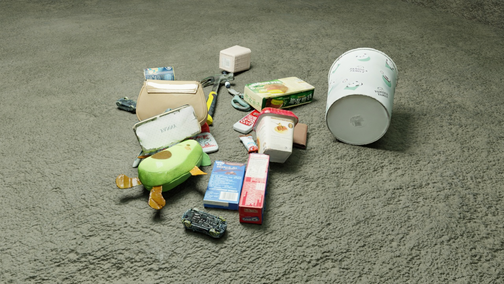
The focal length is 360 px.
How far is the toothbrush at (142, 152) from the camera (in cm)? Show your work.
Opposite edges: (172, 109), (135, 167)
Physical size parallel to the image plane ≈ 19.1 cm
Size in the image = √((172 − 135)² + (167 − 109)²) = 69 px
Depth = focal length × physical size ÷ size in the image = 360 × 19.1 ÷ 69 = 99.7 cm
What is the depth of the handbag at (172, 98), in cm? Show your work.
Opposite edges: (137, 100), (206, 105)
Physical size parallel to the image plane ≈ 20.6 cm
Size in the image = √((206 − 137)² + (105 − 100)²) = 69 px
Depth = focal length × physical size ÷ size in the image = 360 × 20.6 ÷ 69 = 107.5 cm
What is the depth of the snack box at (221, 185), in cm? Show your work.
Opposite edges: (229, 161), (220, 208)
Physical size parallel to the image plane ≈ 12.1 cm
Size in the image = √((229 − 220)² + (208 − 161)²) = 48 px
Depth = focal length × physical size ÷ size in the image = 360 × 12.1 ÷ 48 = 90.8 cm
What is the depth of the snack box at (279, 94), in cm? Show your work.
Opposite edges: (244, 99), (314, 88)
Physical size parallel to the image plane ≈ 25.6 cm
Size in the image = √((314 − 244)² + (99 − 88)²) = 71 px
Depth = focal length × physical size ÷ size in the image = 360 × 25.6 ÷ 71 = 129.8 cm
